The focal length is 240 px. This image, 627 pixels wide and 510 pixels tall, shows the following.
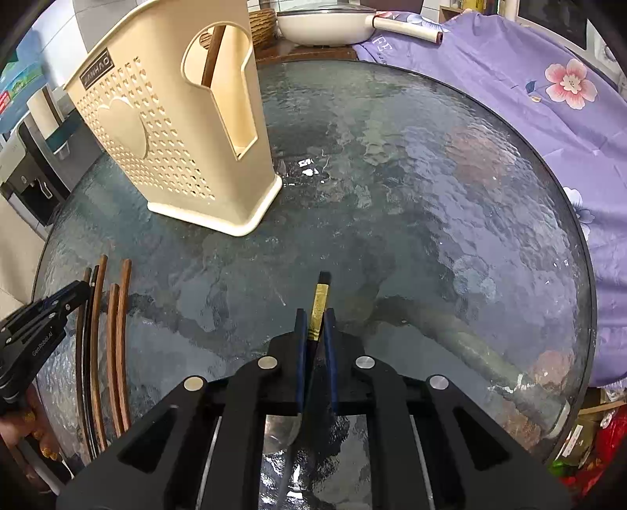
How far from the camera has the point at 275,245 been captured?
163 millimetres

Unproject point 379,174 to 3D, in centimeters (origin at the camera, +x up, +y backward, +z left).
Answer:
(6.6, -19.1, -5.5)

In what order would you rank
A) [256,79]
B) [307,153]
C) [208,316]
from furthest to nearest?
[307,153]
[208,316]
[256,79]

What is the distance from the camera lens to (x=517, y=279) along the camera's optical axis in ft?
0.432

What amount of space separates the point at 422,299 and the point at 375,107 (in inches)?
9.71

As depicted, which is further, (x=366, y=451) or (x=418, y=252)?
(x=418, y=252)

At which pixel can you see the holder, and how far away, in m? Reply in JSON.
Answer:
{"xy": [176, 130], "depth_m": 0.092}

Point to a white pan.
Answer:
(325, 23)

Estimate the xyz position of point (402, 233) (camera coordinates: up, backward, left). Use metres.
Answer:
(0.014, -0.160, -0.062)

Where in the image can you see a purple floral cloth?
[549,98]

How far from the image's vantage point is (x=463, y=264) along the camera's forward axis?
0.470ft

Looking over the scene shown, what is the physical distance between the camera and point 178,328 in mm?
137

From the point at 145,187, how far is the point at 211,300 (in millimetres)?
119

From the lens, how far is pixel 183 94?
76mm

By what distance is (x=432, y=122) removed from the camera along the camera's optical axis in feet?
0.778

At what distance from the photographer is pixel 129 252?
6.91 inches

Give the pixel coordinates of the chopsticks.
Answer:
[114,345]

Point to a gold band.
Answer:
(320,300)

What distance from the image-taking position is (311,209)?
177 mm

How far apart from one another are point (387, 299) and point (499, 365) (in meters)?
0.089

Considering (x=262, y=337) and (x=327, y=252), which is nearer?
(x=262, y=337)

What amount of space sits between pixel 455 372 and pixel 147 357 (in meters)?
0.198
